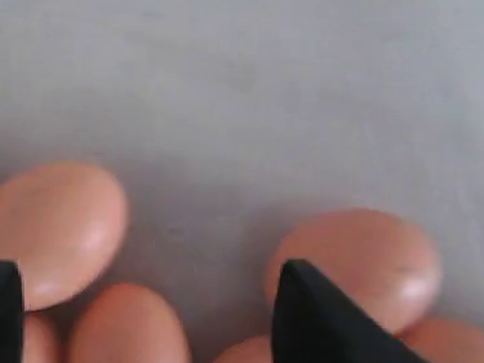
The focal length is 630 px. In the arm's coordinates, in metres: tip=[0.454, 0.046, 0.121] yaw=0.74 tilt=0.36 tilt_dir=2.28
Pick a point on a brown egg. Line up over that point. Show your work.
Brown egg: pixel (56, 220)
Spot straight below the gripper: (141, 222)
Offset right in the picture: about -0.027 m
Offset up in the picture: about 0.006 m
Picture right, in the arm's axes = (cos(yaw), sin(yaw)) = (cos(0.74), sin(0.74)) = (0.738, 0.674)
Picture up, in the arm's axes = (-sin(yaw), cos(yaw)) = (-0.674, 0.738)
Move = offset right * picture right + offset up * picture up = -0.027 * (0.738, 0.674) + 0.006 * (-0.674, 0.738) = (-0.024, -0.014) m
Target = tip + move = (0.454, 0.046) + (-0.024, -0.014) = (0.430, 0.032) m
Length of the move = sqrt((-0.024)^2 + (-0.014)^2) = 0.028 m
Lined up before the move (within 0.02 m)? 0.028 >= 0.02, so no
